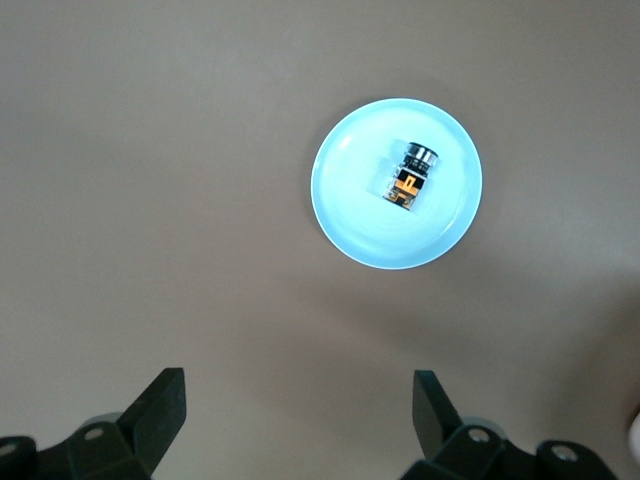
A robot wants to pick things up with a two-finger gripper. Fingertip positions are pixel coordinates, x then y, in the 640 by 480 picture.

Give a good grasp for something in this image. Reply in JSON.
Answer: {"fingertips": [[387, 165], [428, 185]]}

